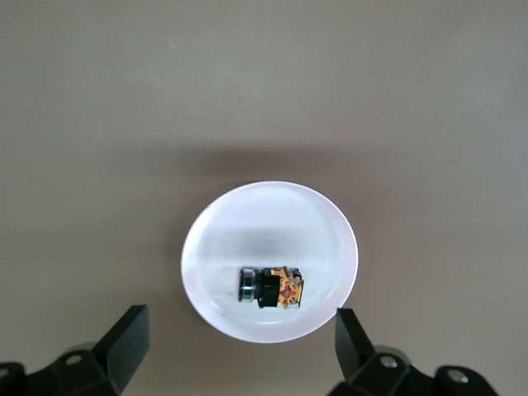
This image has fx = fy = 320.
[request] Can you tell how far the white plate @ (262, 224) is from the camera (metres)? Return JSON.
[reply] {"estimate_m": 0.339}
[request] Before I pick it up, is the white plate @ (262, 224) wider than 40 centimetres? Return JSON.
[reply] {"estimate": false}
